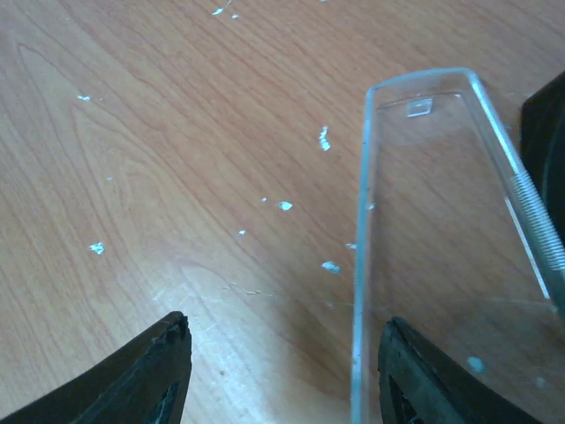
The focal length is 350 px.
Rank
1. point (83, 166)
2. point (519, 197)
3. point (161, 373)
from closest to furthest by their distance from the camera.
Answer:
point (161, 373) < point (519, 197) < point (83, 166)

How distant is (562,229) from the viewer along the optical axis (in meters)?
0.108

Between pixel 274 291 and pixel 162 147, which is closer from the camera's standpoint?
pixel 274 291

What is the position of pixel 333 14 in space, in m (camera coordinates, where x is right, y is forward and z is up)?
(0.023, 0.154, 0.088)

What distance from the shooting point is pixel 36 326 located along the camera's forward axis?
15.9 cm

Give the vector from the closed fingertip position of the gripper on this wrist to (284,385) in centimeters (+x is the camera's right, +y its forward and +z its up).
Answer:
(-0.1, 3.1, -3.2)

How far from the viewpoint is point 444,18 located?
140mm

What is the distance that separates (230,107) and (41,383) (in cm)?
15.0

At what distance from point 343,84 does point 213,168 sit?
0.219 ft

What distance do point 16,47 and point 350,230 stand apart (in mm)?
223

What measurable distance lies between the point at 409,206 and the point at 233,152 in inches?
3.01

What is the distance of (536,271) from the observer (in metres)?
0.114

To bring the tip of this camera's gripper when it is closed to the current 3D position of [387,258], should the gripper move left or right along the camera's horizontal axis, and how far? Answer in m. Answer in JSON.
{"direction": "right", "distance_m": 0.037}

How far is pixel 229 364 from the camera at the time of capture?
0.134 m

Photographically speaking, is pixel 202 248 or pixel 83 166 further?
pixel 83 166

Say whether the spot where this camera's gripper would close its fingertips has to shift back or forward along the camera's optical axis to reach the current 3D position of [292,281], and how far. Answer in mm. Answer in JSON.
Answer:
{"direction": "forward", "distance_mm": 38}

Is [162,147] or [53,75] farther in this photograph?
[53,75]

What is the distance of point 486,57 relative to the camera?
0.435 feet

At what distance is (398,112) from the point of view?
13.7 centimetres

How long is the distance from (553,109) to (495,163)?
24 millimetres

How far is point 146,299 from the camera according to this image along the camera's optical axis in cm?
14.8

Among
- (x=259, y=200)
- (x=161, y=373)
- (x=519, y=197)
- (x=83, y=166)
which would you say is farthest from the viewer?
(x=83, y=166)

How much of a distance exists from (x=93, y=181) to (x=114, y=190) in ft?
0.046

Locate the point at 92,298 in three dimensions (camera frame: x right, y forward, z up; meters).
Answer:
(-0.086, 0.155, -0.040)

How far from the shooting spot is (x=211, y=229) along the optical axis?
0.147 metres

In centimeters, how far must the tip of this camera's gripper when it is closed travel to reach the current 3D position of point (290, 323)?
3.7

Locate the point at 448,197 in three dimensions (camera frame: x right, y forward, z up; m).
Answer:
(0.061, 0.126, 0.005)
